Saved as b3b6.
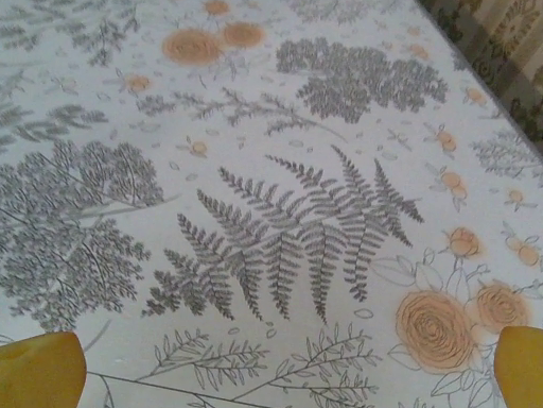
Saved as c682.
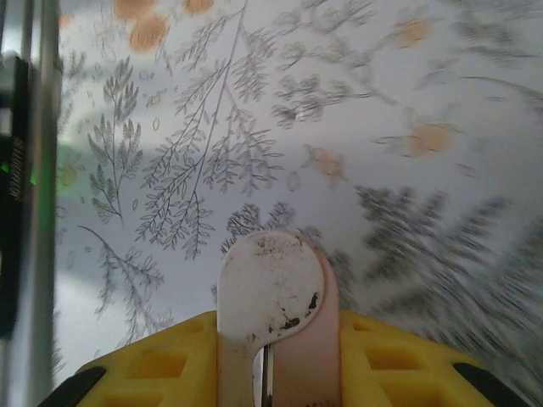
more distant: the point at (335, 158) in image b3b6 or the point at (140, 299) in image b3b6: the point at (335, 158) in image b3b6
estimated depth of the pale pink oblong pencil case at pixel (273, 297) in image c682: 79 mm
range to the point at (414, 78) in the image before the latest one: 308 mm
